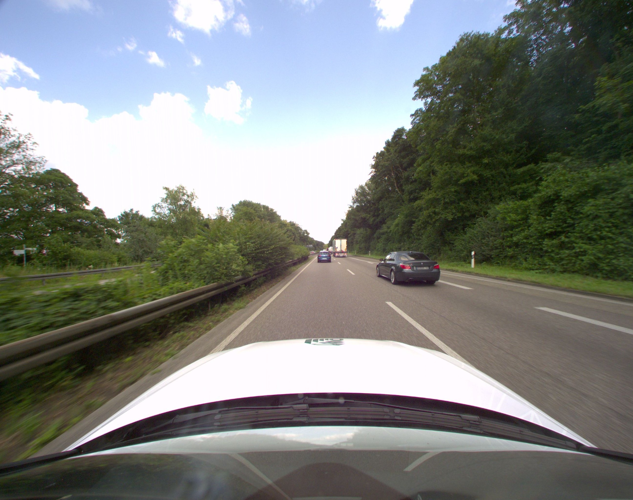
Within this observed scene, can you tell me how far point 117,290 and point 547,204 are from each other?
1706cm

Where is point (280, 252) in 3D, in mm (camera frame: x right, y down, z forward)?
(-1987, 204, 11530)

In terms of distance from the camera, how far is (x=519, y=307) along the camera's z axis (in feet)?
19.9

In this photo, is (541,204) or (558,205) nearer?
(558,205)

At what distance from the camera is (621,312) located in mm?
5385

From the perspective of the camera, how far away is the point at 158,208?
34674mm

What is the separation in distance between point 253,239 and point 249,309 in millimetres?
3944

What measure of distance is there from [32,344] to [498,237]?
1939 cm

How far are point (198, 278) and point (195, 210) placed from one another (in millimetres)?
35431

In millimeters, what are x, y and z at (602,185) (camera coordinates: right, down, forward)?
(11276, -2487, 9477)

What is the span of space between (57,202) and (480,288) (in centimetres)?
4607

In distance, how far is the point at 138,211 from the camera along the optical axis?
2178 inches

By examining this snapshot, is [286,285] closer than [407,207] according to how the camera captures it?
Yes

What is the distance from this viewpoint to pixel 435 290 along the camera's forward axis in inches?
344

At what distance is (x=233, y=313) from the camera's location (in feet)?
19.4

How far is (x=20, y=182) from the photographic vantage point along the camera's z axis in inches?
1094

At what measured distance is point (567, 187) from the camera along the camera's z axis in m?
10.8

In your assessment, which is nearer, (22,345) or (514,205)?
(22,345)

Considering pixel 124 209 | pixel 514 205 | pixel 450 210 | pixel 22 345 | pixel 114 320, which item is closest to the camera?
pixel 22 345

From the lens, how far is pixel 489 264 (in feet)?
52.4

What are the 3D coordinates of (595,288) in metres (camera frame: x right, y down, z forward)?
(8.71, 1.25, 7.50)

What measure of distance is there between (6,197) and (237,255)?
4226cm

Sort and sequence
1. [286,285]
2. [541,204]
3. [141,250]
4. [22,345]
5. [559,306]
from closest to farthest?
1. [22,345]
2. [559,306]
3. [286,285]
4. [541,204]
5. [141,250]
